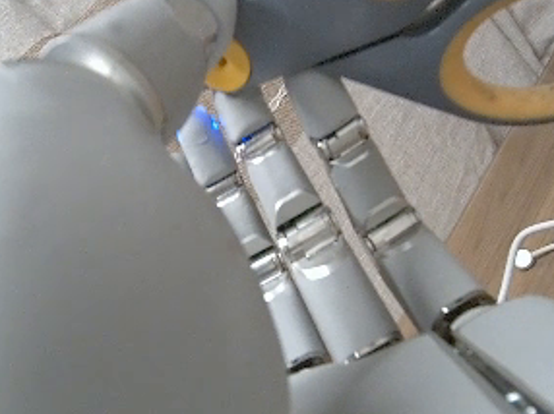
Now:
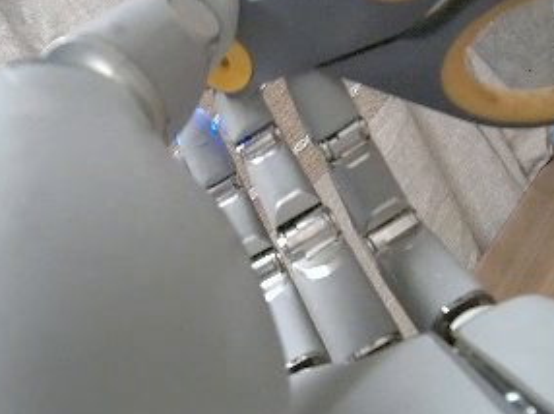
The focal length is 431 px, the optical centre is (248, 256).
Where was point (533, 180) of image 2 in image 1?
[548, 62]
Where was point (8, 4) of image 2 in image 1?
out of view
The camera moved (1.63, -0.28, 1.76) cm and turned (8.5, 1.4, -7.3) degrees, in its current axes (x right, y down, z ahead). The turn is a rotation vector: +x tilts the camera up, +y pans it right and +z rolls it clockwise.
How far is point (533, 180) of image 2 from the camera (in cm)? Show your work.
Match in image 1: (548, 62)
Lens distortion: small, but non-square pixels can throw off triangulation
Estimated depth: about 77.6 cm
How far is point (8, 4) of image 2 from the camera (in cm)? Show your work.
Match in image 1: out of view, so can't triangulate
Estimated depth: about 57.1 cm
